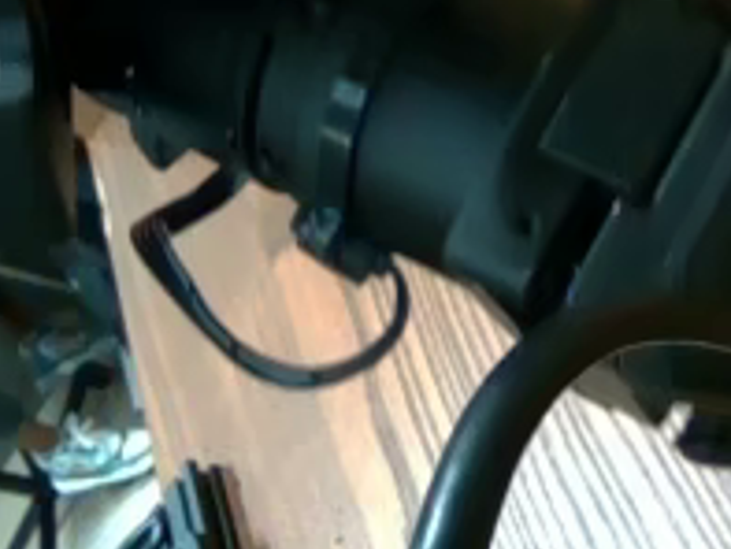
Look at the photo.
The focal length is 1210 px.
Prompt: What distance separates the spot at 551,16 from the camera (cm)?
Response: about 19.2 centimeters

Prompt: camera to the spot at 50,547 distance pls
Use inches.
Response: about 104.0 inches

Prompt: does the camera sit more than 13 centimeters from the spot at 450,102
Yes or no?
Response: yes

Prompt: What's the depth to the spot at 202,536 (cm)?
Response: about 58.0 centimeters

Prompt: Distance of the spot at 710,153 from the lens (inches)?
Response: about 6.0 inches

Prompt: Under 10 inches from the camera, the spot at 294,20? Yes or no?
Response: yes

